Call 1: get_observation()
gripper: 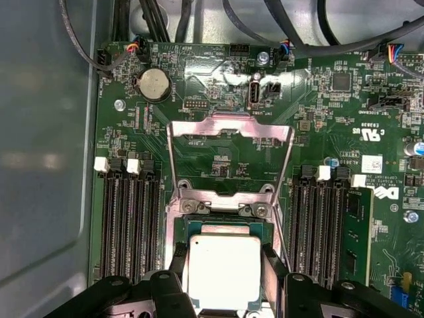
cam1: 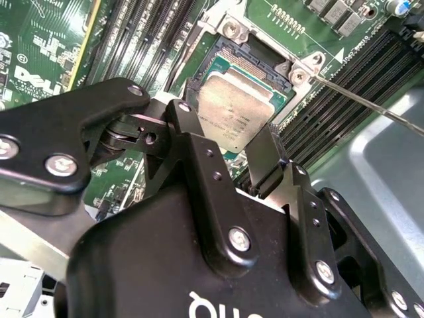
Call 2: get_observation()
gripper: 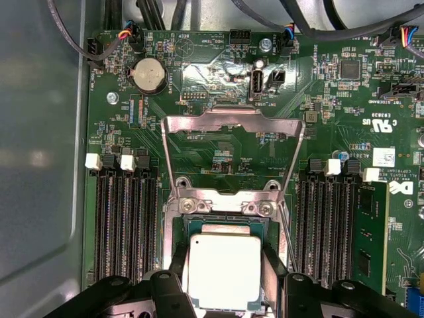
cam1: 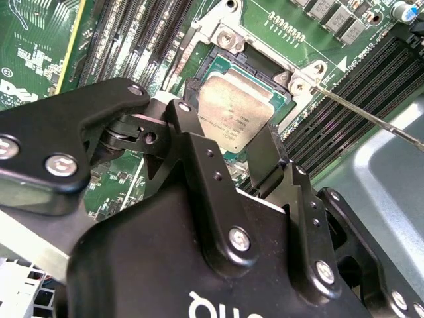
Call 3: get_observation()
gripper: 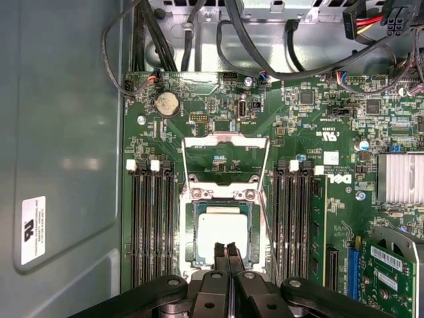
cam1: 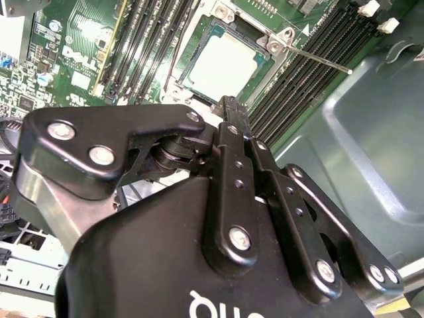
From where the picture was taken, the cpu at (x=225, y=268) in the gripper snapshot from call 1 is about 15.0 cm away.
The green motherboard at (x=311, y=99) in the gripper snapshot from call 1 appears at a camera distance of 17.3 cm.
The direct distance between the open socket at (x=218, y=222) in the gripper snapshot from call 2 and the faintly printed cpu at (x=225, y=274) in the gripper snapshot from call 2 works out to 3.0 cm.
